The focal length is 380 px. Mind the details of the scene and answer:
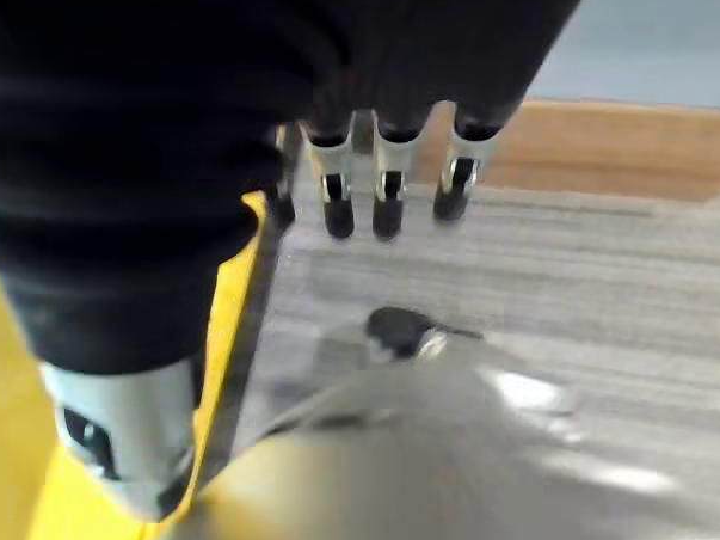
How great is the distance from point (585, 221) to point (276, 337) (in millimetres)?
508

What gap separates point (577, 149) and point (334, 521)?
617 millimetres

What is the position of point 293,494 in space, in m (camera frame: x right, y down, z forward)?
(-0.035, 0.116, 0.187)

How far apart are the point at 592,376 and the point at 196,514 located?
1.757ft

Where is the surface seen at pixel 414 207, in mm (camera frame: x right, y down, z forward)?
(90, -103, 642)

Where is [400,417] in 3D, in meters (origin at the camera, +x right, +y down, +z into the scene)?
(0.024, 0.089, 0.224)

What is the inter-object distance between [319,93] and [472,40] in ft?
0.10

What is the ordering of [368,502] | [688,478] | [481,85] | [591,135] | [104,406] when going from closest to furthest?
[104,406] → [481,85] → [368,502] → [688,478] → [591,135]

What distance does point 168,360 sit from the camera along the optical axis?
0.07 meters

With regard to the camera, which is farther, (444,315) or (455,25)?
(444,315)

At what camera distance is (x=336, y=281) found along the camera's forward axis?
0.63 meters

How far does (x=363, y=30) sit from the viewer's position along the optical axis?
2.66 inches

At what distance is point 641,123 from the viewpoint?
571 mm

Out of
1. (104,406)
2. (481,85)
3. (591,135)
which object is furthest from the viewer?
(591,135)

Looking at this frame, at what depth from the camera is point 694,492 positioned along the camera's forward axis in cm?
47.2

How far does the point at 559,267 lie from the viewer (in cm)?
58.0

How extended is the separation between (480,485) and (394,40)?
0.696 feet

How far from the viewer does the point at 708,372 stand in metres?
0.51

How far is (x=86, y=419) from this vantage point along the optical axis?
69 mm

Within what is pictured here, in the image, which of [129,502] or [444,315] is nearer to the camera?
[129,502]

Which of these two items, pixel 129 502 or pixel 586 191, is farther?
pixel 586 191

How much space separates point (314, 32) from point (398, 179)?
0.470ft

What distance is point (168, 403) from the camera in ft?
0.24
